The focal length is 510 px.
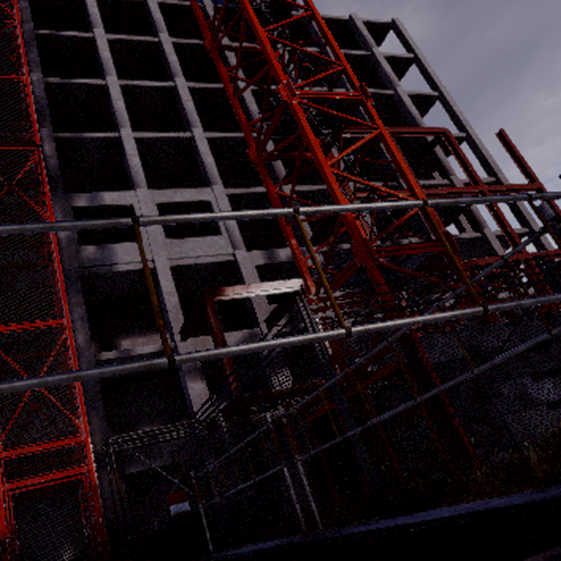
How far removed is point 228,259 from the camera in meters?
24.2

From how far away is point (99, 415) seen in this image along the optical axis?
58.3 ft

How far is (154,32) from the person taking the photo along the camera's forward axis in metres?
31.2

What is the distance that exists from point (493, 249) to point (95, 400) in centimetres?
2409

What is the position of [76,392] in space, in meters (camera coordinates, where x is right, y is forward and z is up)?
(-6.47, 15.15, -3.53)

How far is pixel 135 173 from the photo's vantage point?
24.2 m

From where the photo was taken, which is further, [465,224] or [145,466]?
[465,224]

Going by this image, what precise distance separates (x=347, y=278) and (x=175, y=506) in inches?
323

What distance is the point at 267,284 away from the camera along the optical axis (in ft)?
62.3

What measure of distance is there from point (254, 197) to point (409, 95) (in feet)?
55.4

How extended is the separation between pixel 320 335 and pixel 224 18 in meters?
17.2

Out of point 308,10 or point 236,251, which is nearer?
point 308,10

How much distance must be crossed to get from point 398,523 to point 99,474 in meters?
15.2

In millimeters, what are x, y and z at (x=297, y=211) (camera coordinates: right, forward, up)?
(48, 1935, 258)

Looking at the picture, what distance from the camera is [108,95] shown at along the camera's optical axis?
2678 cm

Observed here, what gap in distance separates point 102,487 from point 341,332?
58.0ft

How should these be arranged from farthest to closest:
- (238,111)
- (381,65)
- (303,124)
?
(381,65)
(238,111)
(303,124)

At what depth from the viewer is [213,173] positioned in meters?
26.2

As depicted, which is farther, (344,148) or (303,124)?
(344,148)

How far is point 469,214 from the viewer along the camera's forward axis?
32.8m

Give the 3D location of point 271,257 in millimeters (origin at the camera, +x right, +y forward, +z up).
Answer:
(-588, 25062, 1130)

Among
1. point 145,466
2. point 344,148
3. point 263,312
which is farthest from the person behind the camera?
point 344,148

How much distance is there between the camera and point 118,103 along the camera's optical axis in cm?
2617
